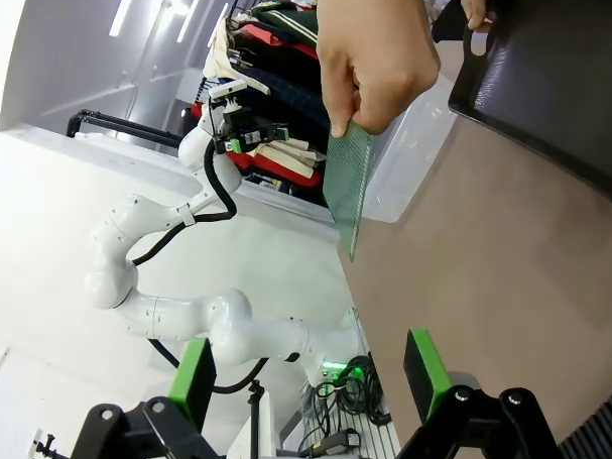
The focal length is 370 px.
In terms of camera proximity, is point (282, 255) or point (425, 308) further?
point (282, 255)

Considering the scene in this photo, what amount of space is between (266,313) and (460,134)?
1.77m

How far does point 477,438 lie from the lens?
0.279ft

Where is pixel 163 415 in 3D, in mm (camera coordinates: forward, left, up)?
(88, 40, -52)

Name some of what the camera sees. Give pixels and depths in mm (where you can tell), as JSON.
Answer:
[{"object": "box", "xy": [402, 158], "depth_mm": 607}, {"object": "tray", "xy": [555, 87], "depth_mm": 331}, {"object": "held PCB", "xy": [348, 183]}]

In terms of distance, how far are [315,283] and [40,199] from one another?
1.72 metres

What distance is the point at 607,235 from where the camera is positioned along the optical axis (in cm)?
26.7

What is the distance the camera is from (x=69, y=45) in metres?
1.91

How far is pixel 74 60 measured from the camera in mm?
2084

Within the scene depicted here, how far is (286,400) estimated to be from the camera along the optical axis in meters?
2.44

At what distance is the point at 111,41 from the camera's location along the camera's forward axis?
259.6cm

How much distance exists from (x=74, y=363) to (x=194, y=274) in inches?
57.47

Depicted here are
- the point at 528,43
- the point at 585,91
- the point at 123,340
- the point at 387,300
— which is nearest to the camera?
the point at 585,91

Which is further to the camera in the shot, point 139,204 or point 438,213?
point 139,204

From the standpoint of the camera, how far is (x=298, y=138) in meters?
1.89

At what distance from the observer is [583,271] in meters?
0.29

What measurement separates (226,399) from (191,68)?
561.7 centimetres

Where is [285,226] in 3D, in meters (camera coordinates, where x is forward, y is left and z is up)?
(1.984, 0.110, 0.017)
